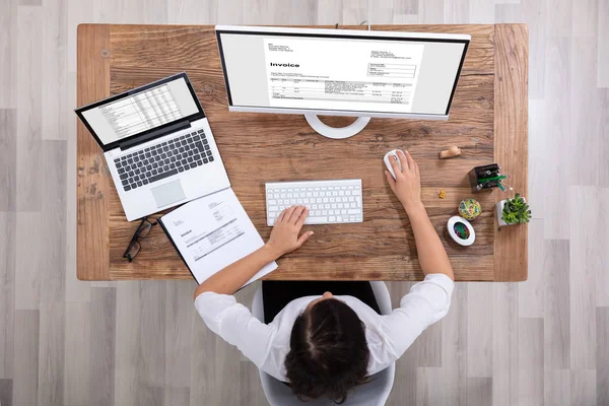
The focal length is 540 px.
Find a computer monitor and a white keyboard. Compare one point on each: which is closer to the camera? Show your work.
Computer monitor: pixel (341, 72), depth ≈ 133.4 cm
White keyboard: pixel (317, 200), depth ≈ 156.1 cm
Depths: 133.4 < 156.1
Answer: computer monitor
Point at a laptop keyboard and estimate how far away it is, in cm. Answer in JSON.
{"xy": [163, 160], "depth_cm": 155.0}
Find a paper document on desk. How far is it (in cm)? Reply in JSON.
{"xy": [213, 234], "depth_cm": 154.5}
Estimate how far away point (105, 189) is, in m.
1.562
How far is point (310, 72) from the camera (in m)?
1.339
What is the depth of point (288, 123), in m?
1.586
